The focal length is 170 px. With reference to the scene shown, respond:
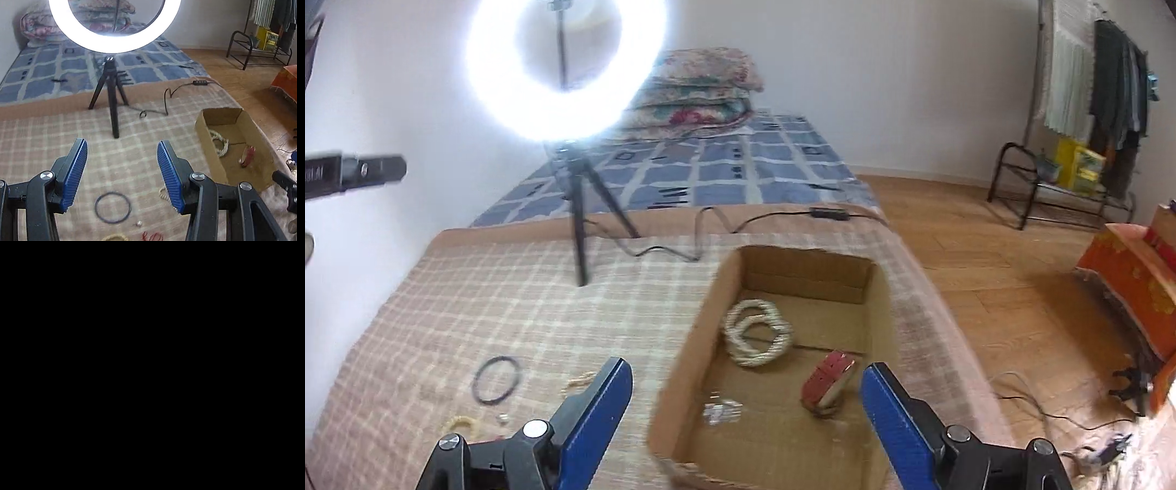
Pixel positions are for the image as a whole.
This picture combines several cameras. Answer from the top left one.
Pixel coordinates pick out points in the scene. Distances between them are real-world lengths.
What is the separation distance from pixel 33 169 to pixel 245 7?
2.671 metres

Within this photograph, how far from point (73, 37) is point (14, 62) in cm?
77.6

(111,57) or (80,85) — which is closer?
(111,57)

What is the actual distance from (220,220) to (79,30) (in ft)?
1.610

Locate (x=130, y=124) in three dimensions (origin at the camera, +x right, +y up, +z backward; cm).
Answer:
(-5.1, -1.2, -47.3)

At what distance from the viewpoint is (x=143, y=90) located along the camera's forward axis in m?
0.592

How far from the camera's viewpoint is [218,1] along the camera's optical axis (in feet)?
4.966

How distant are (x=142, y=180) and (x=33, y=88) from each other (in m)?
0.537

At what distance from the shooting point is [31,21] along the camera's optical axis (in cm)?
68.6

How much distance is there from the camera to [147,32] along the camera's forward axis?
320mm

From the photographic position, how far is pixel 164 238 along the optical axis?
27.4 cm

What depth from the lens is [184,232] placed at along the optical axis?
0.285 meters

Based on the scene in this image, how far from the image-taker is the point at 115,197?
32.4 cm

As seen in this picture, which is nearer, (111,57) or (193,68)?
(111,57)

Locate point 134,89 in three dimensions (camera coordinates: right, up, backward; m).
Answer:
(-0.048, 0.108, -0.588)

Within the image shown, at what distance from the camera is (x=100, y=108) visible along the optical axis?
0.501m

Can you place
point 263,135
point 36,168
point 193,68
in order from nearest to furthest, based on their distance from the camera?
point 36,168 < point 263,135 < point 193,68

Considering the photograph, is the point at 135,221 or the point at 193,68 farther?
the point at 193,68

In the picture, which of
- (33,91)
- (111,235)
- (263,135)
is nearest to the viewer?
(111,235)

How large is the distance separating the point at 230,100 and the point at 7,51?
110.9cm

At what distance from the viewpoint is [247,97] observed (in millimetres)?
1280

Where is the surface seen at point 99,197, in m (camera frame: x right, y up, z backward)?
(-0.096, -0.162, -0.317)

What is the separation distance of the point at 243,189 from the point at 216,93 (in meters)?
0.622
